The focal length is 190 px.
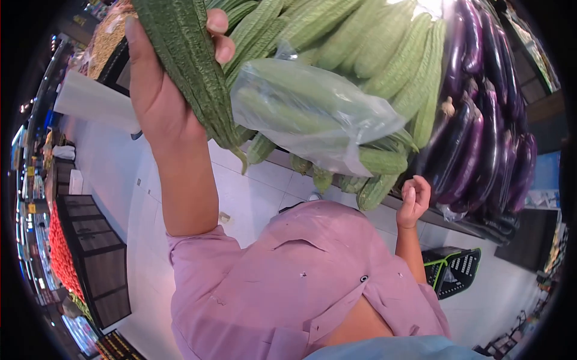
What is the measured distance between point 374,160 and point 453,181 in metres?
0.247

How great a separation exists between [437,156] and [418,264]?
0.867 ft

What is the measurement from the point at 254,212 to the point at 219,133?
4.319 ft

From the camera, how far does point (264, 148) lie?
391 mm

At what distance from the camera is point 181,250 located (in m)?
0.213

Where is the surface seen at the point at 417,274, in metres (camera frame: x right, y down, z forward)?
(0.297, 0.221, 0.328)

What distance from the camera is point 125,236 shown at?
58.46 inches

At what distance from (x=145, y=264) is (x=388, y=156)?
245.6cm

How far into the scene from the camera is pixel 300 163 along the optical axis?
1.263ft

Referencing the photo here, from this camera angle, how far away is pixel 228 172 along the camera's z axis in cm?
137.2

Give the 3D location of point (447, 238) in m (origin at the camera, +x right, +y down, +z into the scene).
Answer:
(1.341, 0.491, 1.120)

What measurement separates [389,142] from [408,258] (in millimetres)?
273

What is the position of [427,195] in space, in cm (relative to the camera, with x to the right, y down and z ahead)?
(27.0, 2.7, 29.9)

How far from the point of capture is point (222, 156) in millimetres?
1354

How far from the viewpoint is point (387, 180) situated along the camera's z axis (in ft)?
1.183

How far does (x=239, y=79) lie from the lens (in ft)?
0.915

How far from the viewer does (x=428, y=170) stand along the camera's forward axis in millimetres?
352

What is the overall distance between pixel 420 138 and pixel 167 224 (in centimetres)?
48.0
